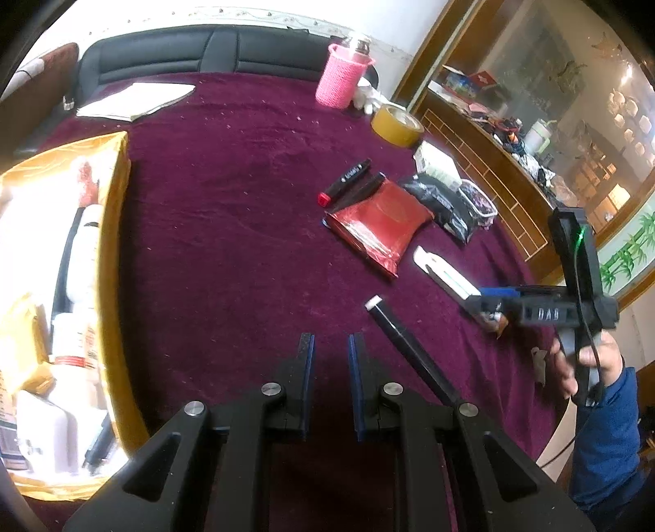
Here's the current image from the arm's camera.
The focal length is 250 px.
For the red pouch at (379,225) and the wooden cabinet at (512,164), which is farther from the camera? The wooden cabinet.
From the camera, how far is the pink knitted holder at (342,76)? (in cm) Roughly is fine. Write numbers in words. Thirty-nine centimetres.
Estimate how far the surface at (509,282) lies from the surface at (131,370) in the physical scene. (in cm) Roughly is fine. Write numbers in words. Forty-nine centimetres.
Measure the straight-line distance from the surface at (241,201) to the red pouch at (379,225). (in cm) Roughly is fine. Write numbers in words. Fourteen centimetres.
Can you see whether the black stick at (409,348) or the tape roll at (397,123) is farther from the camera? The tape roll.
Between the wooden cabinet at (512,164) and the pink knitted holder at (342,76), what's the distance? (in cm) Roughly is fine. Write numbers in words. Eighty-four centimetres.
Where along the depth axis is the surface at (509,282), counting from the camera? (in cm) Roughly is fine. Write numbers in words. Thirty-four centimetres.
